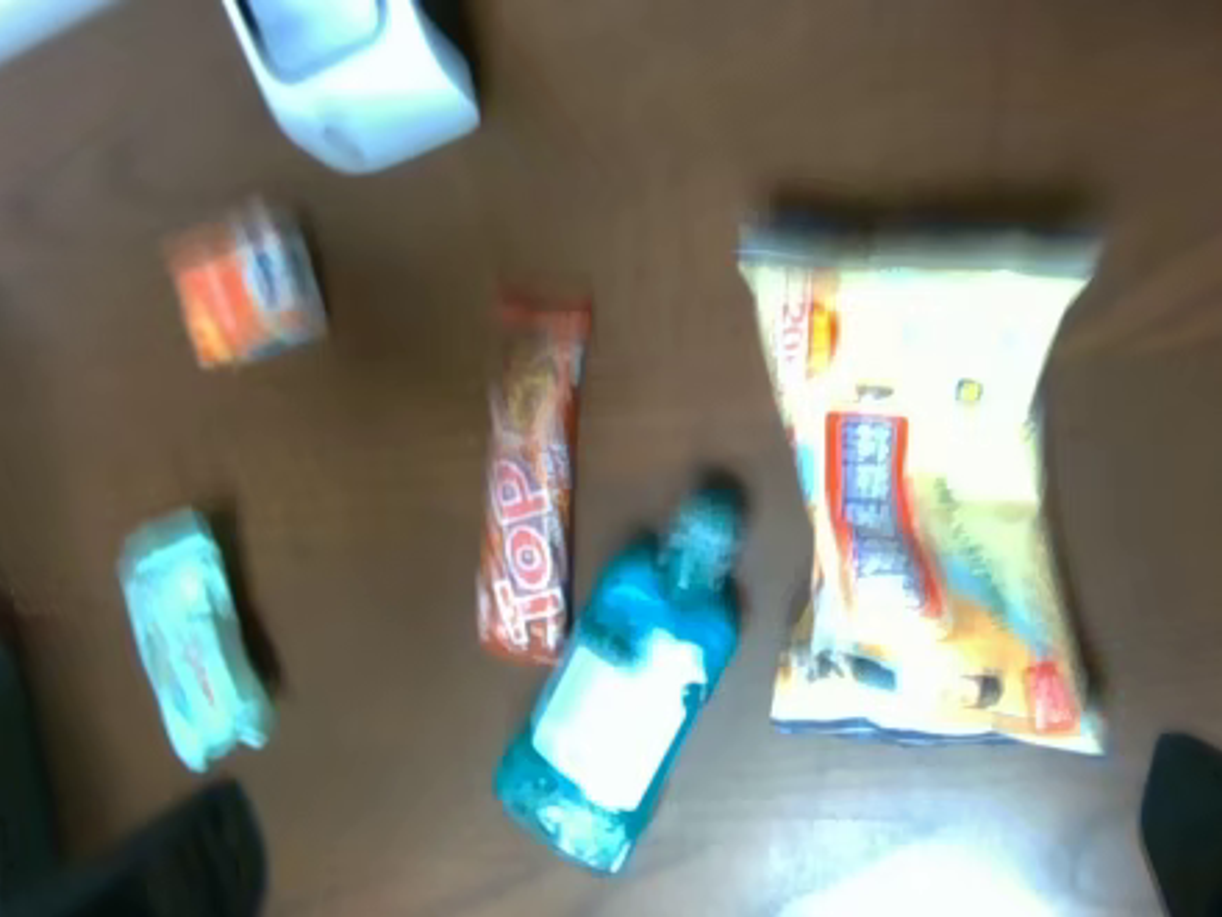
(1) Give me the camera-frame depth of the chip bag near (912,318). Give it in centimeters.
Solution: 34.6 cm or so.
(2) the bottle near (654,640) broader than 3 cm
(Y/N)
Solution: Y
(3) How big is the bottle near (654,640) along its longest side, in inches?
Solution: Maybe 7.2 in.
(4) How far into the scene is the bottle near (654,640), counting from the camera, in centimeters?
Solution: Around 39.2 cm.
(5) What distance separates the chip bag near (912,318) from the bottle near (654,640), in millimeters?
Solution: Best guess: 171 mm.
